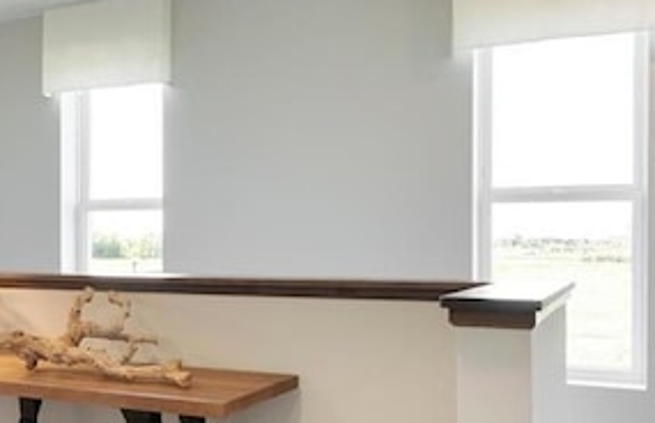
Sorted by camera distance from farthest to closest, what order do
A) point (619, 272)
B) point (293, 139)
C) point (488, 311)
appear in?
point (293, 139), point (619, 272), point (488, 311)

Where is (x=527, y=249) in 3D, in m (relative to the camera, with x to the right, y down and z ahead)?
(0.87, 0.18, 3.32)

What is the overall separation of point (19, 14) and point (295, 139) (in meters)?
1.93

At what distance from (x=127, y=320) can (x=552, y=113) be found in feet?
6.67

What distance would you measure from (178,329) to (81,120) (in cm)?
256

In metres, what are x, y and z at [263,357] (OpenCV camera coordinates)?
(-0.19, 0.43, 2.14)

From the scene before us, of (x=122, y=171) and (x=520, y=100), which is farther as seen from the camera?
(x=122, y=171)

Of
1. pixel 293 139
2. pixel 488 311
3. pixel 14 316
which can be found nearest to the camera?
pixel 488 311

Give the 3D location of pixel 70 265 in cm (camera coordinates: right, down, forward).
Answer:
(-155, 33, 439)

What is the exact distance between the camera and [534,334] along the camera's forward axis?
145 centimetres

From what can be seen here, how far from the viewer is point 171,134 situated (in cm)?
402

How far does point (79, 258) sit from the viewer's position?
4.37 metres

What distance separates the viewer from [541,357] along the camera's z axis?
156 centimetres

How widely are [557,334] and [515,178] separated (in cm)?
164

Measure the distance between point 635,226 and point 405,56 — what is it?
1245 mm

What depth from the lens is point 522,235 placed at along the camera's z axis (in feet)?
10.9

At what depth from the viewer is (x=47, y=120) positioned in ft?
14.4

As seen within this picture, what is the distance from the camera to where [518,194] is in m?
3.33

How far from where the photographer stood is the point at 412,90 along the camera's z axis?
347cm

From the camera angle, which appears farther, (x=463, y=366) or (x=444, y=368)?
(x=444, y=368)

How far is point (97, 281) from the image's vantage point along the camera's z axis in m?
2.31

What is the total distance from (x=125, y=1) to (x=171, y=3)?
253mm

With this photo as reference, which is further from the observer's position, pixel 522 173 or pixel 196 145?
pixel 196 145
